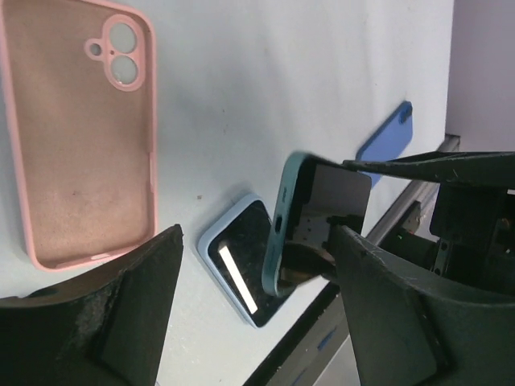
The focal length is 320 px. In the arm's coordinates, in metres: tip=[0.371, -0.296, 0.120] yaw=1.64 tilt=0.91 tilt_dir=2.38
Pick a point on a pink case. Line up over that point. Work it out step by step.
Pink case: pixel (80, 137)
Going straight down, the gripper lands at: (256, 232)
Gap right in the image ~ -0.043 m
Gap up in the image ~ 0.040 m
Image right, in the arm's axes = (cos(yaw), sin(yaw)) = (cos(1.64), sin(1.64)) = (-0.069, 0.998)
Image up, in the arm's axes = (-sin(yaw), cos(yaw)) = (-0.998, -0.069)
Move = gap right * image right + gap up * image up = -0.043 * (-0.069, 0.998) + 0.040 * (-0.998, -0.069) = (-0.037, -0.046) m
Target = tip + move = (0.371, -0.296) + (-0.037, -0.046) = (0.334, -0.342) m
Length of the move = sqrt((-0.037)**2 + (-0.046)**2) = 0.059 m
Lined up to begin with (within 0.02 m)? 0.059 >= 0.02, so no
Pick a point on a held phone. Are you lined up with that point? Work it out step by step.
Held phone: pixel (310, 225)
Going straight down, the gripper lands at: (256, 232)
Gap right in the image ~ 0.024 m
Gap up in the image ~ 0.000 m
Image right, in the arm's axes = (cos(yaw), sin(yaw)) = (cos(1.64), sin(1.64)) = (-0.069, 0.998)
Image up, in the arm's axes = (-sin(yaw), cos(yaw)) = (-0.998, -0.069)
Move = gap right * image right + gap up * image up = 0.024 * (-0.069, 0.998) + 0.000 * (-0.998, -0.069) = (-0.002, 0.024) m
Target = tip + move = (0.371, -0.296) + (-0.002, 0.024) = (0.369, -0.272) m
Length of the move = sqrt((-0.002)**2 + 0.024**2) = 0.024 m
Lined up (within 0.02 m)? 0.024 >= 0.02, so no
